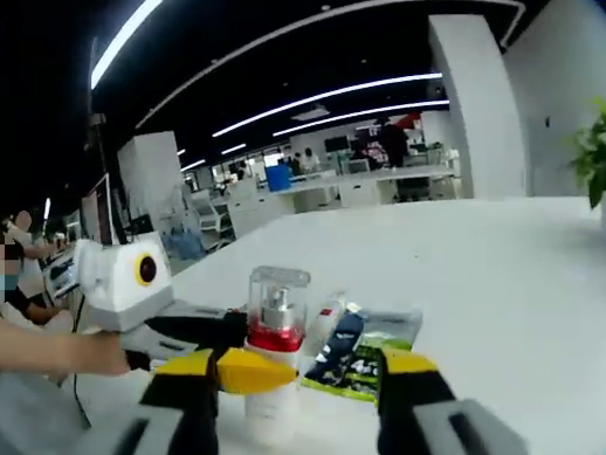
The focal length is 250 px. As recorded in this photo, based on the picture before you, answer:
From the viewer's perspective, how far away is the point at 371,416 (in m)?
0.175

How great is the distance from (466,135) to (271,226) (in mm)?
2208

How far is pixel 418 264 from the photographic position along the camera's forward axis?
1.490ft

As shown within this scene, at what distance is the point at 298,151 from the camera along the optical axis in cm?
529.8

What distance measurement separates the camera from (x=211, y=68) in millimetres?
2602

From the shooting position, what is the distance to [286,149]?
17.218 feet

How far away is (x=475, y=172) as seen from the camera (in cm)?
203.7

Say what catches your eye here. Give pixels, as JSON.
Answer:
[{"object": "white counter", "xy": [510, 280]}]

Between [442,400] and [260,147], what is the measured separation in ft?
18.135

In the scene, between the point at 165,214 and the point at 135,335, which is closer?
the point at 135,335

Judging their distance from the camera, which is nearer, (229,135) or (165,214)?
(165,214)

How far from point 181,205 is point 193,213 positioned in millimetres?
421

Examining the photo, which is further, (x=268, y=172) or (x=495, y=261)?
(x=268, y=172)

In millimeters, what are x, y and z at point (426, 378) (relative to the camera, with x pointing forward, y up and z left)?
(74, -58, -49)

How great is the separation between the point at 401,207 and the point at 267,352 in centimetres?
92.3

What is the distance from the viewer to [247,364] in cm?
12.8

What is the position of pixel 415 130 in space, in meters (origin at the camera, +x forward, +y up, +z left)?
(4.994, 2.296, -2.626)

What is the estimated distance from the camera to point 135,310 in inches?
5.78
